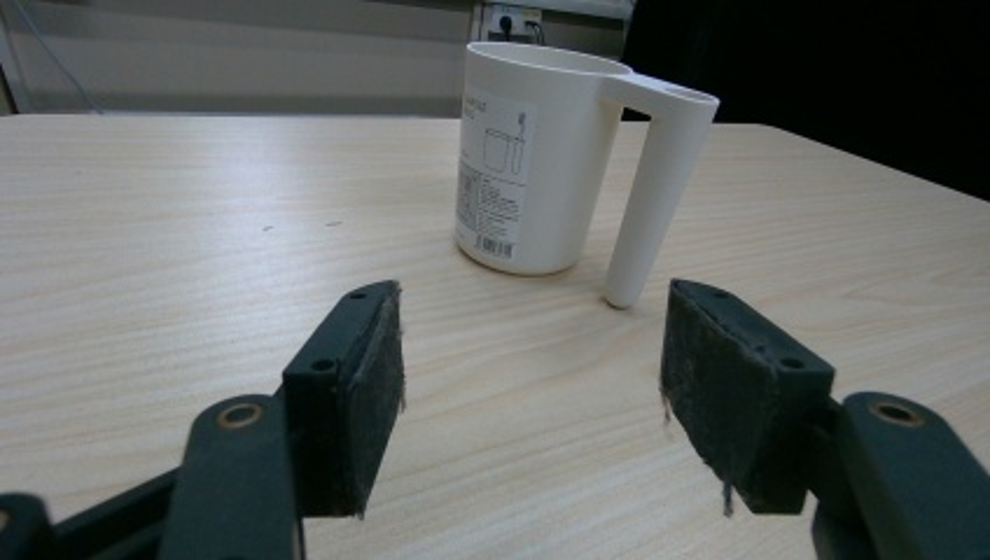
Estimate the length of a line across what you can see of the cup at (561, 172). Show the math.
Real size ~ 11.3 cm
Edge pixels: (529, 275), (598, 57)
Apparent size = sqrt((598 - 529)**2 + (275 - 57)**2) = 229 px
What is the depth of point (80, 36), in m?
1.228
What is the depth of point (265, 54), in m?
1.413
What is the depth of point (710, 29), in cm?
126.6
